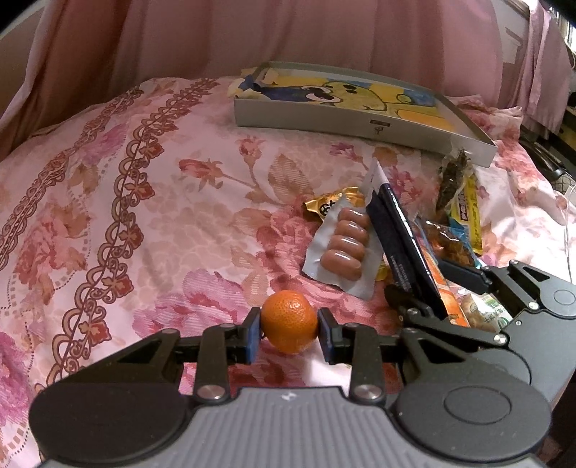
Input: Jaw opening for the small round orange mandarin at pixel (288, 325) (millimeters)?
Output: 35mm
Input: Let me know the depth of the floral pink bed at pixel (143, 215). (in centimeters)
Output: 22.3cm
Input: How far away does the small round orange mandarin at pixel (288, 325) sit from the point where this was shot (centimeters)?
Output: 13.7cm
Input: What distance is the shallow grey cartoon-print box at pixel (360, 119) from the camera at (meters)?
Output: 0.271m
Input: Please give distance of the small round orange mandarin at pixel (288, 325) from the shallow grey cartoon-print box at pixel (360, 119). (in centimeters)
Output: 24.6cm
